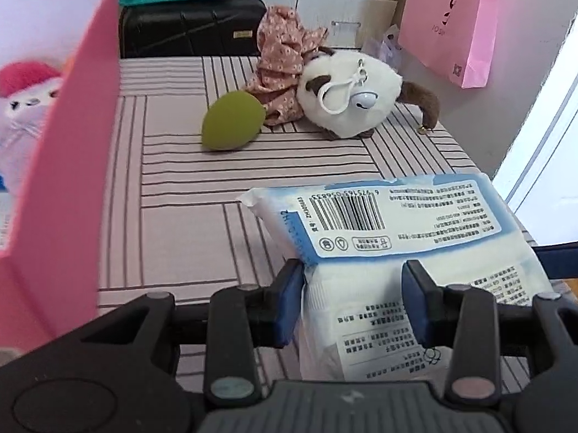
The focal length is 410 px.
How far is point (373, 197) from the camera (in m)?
0.19
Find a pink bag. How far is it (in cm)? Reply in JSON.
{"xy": [450, 16], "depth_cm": 93.9}
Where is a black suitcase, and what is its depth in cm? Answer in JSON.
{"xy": [205, 26], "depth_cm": 83.2}
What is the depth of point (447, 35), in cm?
94.8
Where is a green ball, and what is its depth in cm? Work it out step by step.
Position in the image: (232, 120)
Edges: (206, 147), (255, 98)
Span in the image = √((255 - 206)² + (147 - 98)²) = 69 px
True span ≈ 5.2 cm
Distance from the camera = focal length × true span / span in the image = 410 × 5.2 / 69 = 30.9 cm
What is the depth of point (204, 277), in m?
0.22
